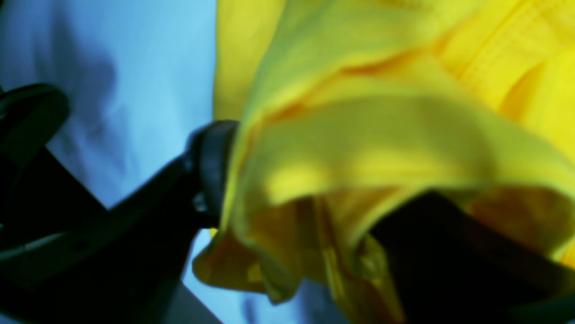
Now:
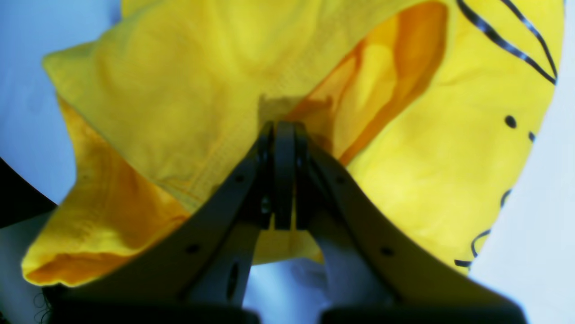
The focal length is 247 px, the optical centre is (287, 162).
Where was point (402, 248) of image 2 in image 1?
on the gripper
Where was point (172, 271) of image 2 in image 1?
on the gripper
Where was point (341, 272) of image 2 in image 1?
on the gripper
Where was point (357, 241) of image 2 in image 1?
on the gripper
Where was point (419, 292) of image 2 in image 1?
on the gripper
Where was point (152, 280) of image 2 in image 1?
on the gripper
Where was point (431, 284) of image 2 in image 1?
on the gripper
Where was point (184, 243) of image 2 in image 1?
on the gripper
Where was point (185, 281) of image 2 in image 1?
on the gripper
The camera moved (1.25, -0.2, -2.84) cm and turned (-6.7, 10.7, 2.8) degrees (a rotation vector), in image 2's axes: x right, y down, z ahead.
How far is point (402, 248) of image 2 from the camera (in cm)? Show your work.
In image 1: it moves with the camera, so can't triangulate
Depth ≈ 5.9 cm
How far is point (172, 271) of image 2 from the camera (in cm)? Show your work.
In image 1: it moves with the camera, so can't triangulate
Depth ≈ 5.2 cm
